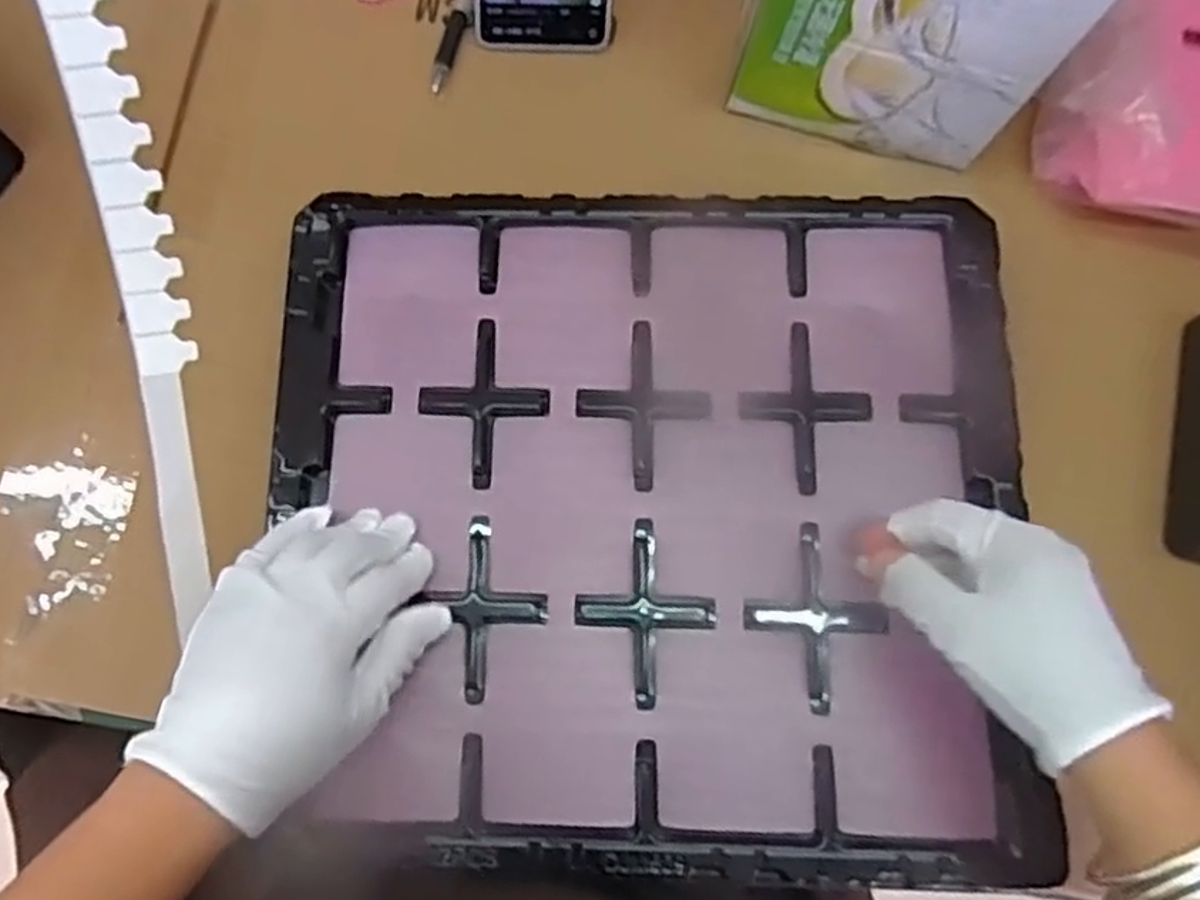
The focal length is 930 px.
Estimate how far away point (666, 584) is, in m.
0.445
